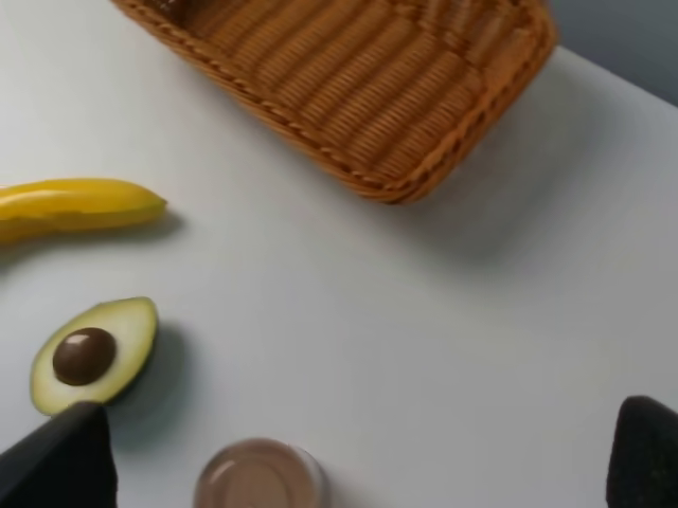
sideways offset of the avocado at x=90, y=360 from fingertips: 15 cm left.
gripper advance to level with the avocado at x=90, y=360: 23 cm.
